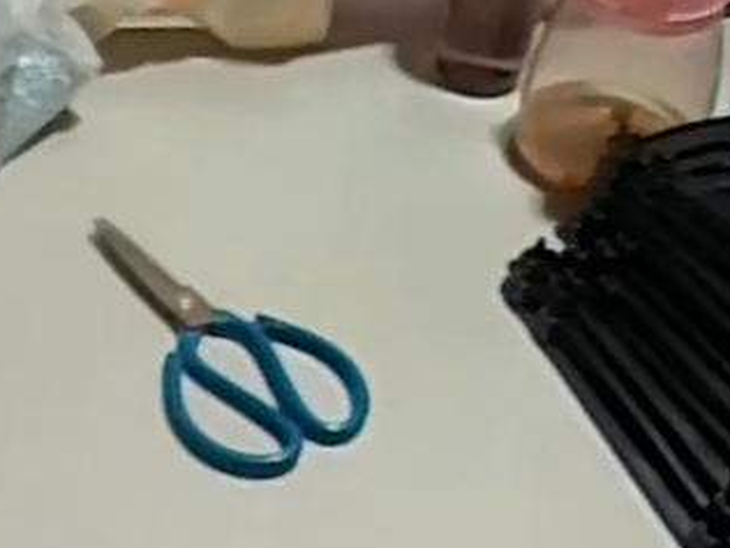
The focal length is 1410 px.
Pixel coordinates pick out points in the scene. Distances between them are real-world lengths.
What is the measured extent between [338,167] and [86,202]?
16.5cm

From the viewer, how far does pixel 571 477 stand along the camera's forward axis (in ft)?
2.57

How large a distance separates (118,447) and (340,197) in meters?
0.24

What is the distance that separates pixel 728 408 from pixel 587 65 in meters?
0.31

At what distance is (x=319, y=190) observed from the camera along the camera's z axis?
0.91 meters

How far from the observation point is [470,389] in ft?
2.70

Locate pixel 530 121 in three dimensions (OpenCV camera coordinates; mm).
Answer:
(109, -105, 997)

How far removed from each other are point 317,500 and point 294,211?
0.21 m

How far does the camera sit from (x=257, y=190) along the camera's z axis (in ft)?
2.95

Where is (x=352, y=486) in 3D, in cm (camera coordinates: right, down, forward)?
(-0.9, 11.1, 75.9)

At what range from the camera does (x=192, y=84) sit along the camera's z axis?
3.238 feet

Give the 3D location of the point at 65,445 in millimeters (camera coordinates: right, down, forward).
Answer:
(-161, 93, 750)

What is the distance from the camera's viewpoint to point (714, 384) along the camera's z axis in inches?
31.81

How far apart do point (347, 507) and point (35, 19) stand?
0.37 m

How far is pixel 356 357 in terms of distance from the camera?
82.5cm

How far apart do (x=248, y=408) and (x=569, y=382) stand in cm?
18.4

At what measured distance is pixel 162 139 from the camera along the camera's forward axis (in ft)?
3.08

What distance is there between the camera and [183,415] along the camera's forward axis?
0.78 metres
